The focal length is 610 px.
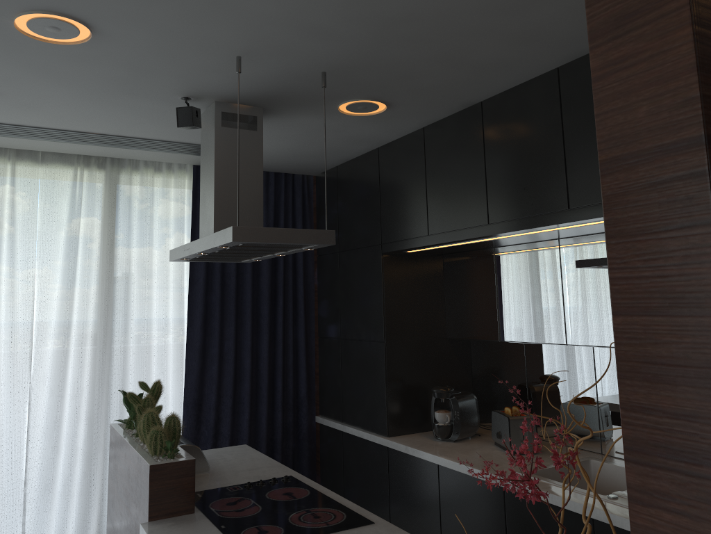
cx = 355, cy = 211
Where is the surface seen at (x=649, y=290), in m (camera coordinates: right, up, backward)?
(0.27, -0.07, -0.56)

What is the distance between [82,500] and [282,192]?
238cm

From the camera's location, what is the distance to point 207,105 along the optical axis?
306 cm

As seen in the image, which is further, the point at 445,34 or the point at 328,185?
the point at 328,185

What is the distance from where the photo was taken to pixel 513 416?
321cm

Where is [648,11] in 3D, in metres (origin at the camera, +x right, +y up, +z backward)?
(0.27, 0.19, -0.57)

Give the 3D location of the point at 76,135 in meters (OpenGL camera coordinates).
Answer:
(-1.59, 0.44, -3.50)

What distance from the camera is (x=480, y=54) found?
8.26ft

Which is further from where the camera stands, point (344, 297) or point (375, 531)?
point (344, 297)

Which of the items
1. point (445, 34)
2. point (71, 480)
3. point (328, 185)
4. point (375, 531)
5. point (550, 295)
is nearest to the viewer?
point (375, 531)

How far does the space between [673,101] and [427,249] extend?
310cm

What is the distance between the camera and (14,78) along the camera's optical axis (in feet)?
8.68

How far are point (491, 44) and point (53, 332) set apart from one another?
3156mm

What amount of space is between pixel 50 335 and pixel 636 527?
13.0ft

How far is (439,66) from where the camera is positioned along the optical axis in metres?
2.63

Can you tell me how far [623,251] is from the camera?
58cm

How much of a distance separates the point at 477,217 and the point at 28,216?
2754 mm

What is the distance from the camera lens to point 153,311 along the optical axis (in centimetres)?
415

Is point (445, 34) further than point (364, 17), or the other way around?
point (445, 34)

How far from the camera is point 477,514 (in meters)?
2.96

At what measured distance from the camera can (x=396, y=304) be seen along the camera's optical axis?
12.6 ft

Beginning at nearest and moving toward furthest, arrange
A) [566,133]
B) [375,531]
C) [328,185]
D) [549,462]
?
1. [375,531]
2. [566,133]
3. [549,462]
4. [328,185]

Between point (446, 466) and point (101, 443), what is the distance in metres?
2.18
